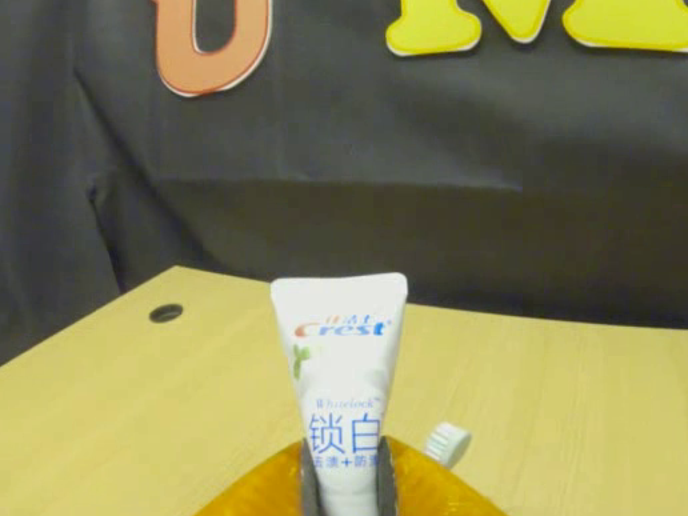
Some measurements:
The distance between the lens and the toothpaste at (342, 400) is 0.130m.
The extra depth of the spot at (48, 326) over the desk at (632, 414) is 0.577m.
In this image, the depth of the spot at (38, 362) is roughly 0.447m.
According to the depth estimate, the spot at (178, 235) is 0.761m from the camera.
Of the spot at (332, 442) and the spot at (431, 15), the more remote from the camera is the spot at (431, 15).
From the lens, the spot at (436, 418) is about 0.330m away.
